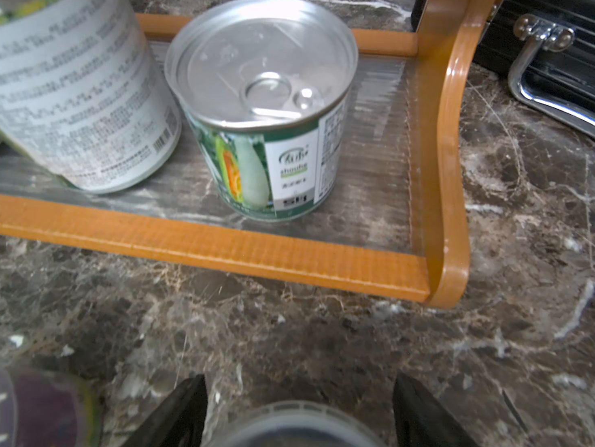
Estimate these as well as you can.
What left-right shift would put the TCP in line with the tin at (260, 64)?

1.5 centimetres to the left

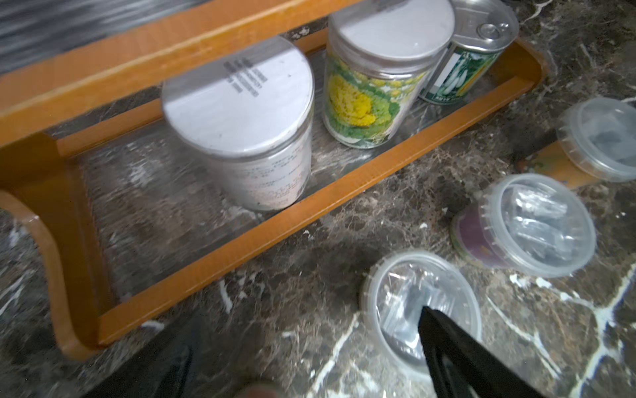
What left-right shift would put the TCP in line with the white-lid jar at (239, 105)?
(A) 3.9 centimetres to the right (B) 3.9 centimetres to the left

(B) 3.9 centimetres to the left

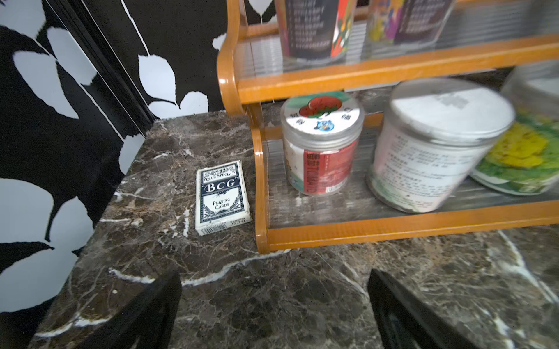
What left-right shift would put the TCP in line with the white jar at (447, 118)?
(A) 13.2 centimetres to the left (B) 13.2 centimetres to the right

(B) 13.2 centimetres to the right

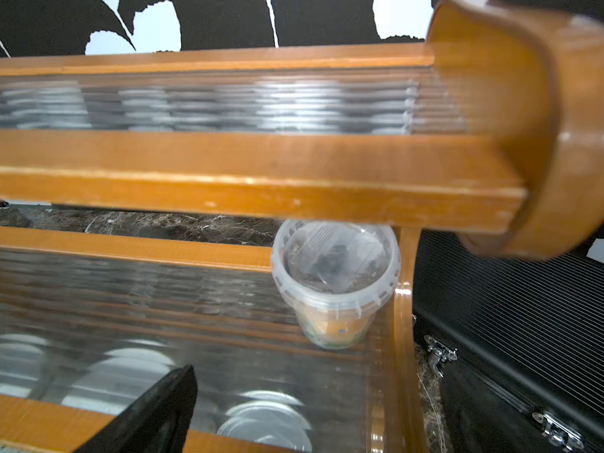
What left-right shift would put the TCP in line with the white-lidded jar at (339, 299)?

1.1 centimetres to the right

